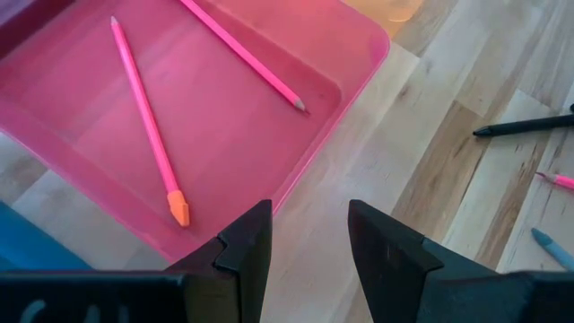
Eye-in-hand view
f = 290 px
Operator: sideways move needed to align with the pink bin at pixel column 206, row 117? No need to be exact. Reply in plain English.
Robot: The left/right displacement of the pink bin at pixel column 206, row 117 relative to the tool tip is 8 cm to the left.
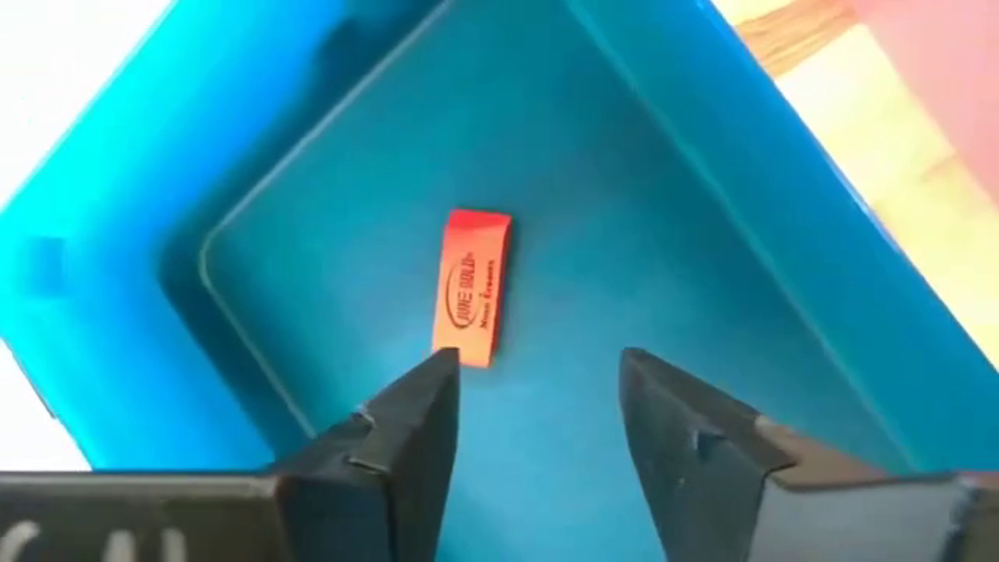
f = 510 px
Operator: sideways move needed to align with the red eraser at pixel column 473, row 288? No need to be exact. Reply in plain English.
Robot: The left/right displacement of the red eraser at pixel column 473, row 288 relative to the tool tip is 2 cm to the left.
